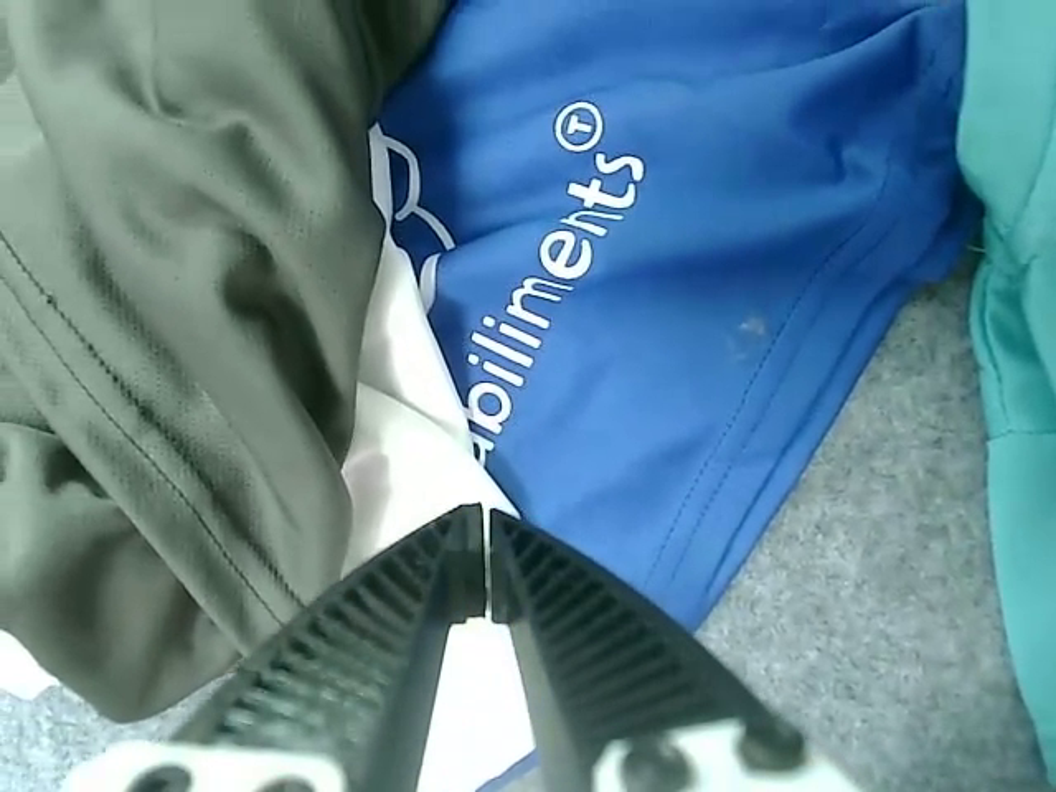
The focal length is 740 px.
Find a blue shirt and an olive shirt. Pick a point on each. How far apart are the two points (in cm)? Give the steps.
Blue shirt: pixel (710, 248), depth ≈ 19.2 cm
Olive shirt: pixel (167, 297), depth ≈ 16.1 cm
Gap across the image ≈ 12.6 cm
Depth gap = 19.2 − 16.1 = 3.1 cm
Total distance = √(gap across the image² + depth gap²) = √(12.6² + 3.1²) = 13.0 cm
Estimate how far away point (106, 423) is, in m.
0.17
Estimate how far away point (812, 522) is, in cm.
20.9
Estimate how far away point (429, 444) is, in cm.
20.9
